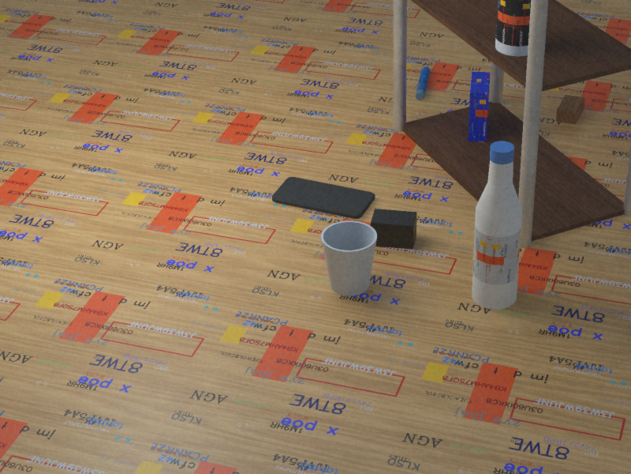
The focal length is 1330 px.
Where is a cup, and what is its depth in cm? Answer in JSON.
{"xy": [349, 256], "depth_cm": 176.5}
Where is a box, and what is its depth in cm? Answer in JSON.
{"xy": [394, 228], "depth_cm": 188.8}
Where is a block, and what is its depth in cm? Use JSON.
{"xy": [570, 109], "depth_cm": 218.9}
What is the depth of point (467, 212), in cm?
198.1
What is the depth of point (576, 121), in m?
2.190
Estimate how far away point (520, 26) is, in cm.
182.8
